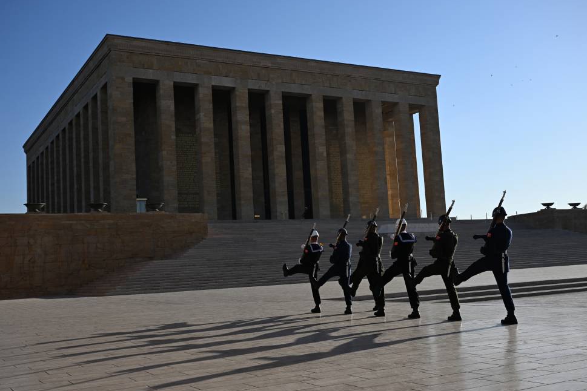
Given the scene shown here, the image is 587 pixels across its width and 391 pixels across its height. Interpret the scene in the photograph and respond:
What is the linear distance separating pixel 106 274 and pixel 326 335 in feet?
58.3

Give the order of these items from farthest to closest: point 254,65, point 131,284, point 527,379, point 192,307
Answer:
point 254,65
point 131,284
point 192,307
point 527,379

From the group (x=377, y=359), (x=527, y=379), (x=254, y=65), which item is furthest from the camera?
(x=254, y=65)

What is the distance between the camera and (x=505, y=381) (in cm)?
479

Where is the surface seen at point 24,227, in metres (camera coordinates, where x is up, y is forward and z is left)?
(-1.24, 22.65, 10.48)

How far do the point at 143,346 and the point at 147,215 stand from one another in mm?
18148

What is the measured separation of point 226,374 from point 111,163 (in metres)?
30.2

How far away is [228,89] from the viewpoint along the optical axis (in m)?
37.6

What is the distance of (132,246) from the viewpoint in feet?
80.5

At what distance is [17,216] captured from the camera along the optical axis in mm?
22599

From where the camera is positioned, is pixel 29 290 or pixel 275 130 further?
pixel 275 130

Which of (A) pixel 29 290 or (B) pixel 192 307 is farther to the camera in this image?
(A) pixel 29 290

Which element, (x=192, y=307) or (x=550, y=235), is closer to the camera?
(x=192, y=307)

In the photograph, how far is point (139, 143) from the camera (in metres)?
39.9

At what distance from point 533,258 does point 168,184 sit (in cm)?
2006

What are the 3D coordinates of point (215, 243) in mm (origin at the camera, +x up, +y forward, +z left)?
(-2072, 25447, 3408)

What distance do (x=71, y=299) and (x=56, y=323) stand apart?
830 cm

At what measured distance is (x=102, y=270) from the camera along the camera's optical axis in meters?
23.8

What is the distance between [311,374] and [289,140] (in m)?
38.5

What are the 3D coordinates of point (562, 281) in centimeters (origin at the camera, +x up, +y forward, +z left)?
(-221, 1504, -687)

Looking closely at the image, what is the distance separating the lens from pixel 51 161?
4976 cm

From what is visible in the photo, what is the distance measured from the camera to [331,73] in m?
40.1

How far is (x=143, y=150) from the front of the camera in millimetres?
39448
